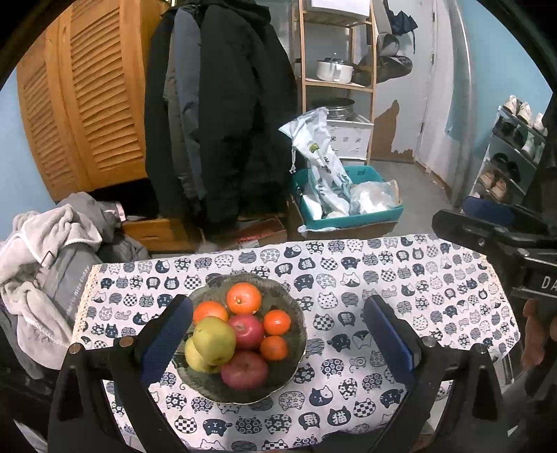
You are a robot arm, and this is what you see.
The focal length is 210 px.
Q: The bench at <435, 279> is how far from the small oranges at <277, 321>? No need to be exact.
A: Roughly 417 mm in a straight line.
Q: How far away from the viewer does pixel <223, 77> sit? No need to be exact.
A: Roughly 424 mm.
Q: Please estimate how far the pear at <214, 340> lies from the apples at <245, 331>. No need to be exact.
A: Roughly 71 mm in a straight line.
